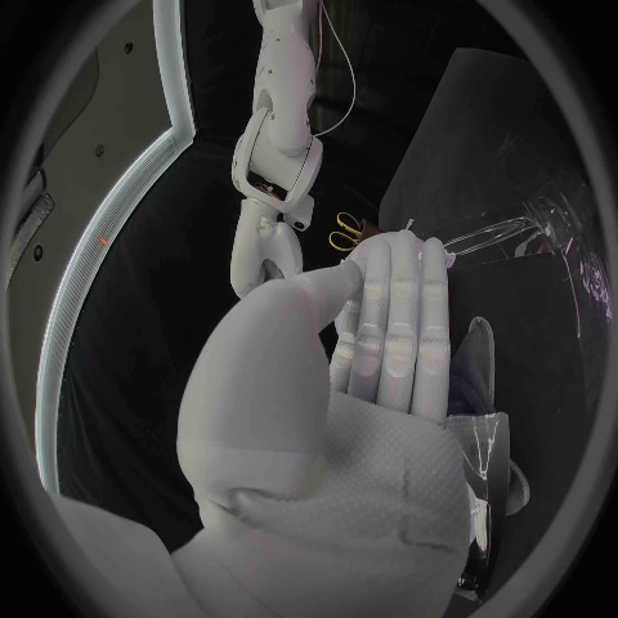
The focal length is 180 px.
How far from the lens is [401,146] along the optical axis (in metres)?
0.759

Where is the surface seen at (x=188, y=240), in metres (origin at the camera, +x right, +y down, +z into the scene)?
(-0.699, -0.321, 0.825)

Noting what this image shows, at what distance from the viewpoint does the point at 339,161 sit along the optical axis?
1.038 metres

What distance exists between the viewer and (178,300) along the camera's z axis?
725mm

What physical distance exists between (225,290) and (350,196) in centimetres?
86.1

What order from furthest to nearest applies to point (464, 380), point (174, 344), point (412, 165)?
point (174, 344), point (412, 165), point (464, 380)

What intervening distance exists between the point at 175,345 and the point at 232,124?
1.297 m

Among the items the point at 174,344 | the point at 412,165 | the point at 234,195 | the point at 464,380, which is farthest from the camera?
the point at 234,195

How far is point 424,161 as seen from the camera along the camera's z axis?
342 millimetres

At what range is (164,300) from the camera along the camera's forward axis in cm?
70.5

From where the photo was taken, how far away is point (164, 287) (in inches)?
28.48

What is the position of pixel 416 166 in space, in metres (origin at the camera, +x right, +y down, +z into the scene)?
(0.305, -0.333, 0.385)

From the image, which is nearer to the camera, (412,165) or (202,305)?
(412,165)

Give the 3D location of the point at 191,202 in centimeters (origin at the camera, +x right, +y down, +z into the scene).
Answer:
(-77.8, -55.9, 89.7)

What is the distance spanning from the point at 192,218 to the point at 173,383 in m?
0.763

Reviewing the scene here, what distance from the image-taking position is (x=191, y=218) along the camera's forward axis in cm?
86.7

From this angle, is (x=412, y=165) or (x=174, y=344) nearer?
(x=412, y=165)

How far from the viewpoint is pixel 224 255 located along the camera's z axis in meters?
0.833

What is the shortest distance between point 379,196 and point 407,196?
2.290 ft

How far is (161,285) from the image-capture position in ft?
2.374

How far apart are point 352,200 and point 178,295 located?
108.3cm

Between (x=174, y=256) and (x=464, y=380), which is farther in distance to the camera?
(x=174, y=256)

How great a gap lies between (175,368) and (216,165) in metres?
1.131
